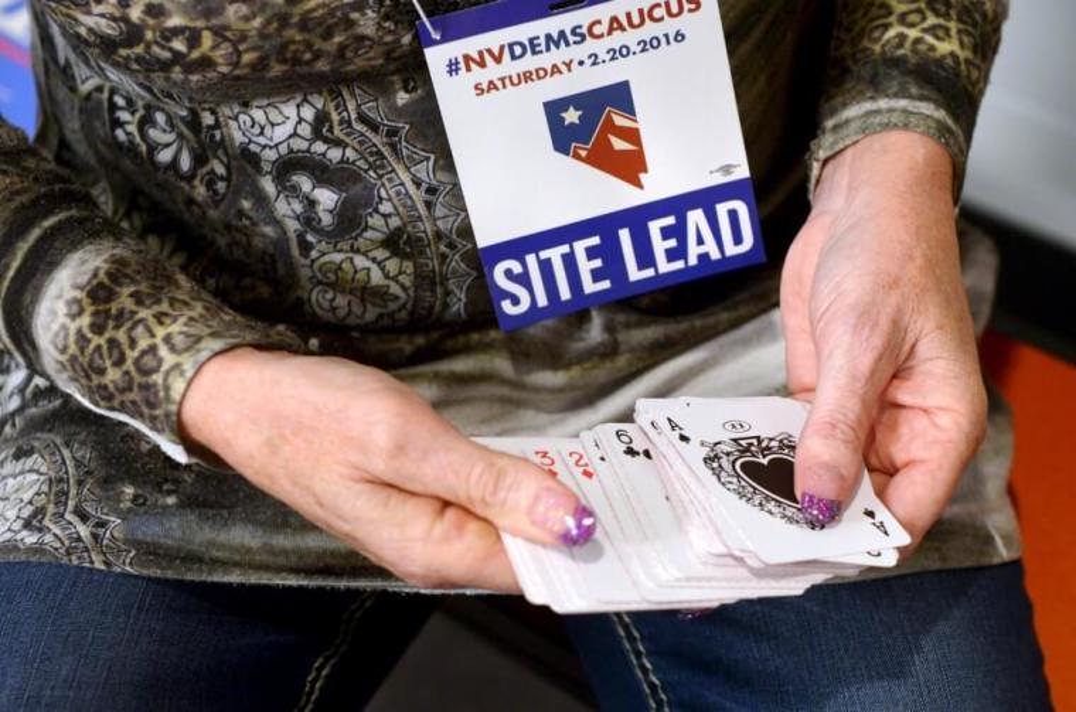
> For the playing card at [765, 477] and the spot at [993, 456], whose distance to the camera is larger?
Options: the spot at [993, 456] | the playing card at [765, 477]
the spot at [993, 456]
> What's the distance from my viewpoint to the deck of playing cards?
Options: 0.175 m | 0.279 m | 0.708 m | 0.444 m
0.708 m
> Depth estimate for the spot at [295, 126], please.
Options: 0.370 m | 0.739 m
0.739 m
> how far away is the spot at [184, 309] from the camera in this shot
Options: 0.731 m | 0.169 m | 0.351 m | 0.081 m
0.731 m
> Estimate, in the real 3D scene, the distance from the deck of playing cards at [691, 513] to the playing card at [765, 477].
Options: 0.033 m | 0.049 m
0.033 m
> What distance separates the spot at [10, 164] from the camera?
Options: 0.452 m | 0.268 m | 0.763 m
0.763 m
> Next, the distance between the spot at [993, 456] and the spot at [184, 309].
Options: 0.618 m | 0.355 m
0.355 m
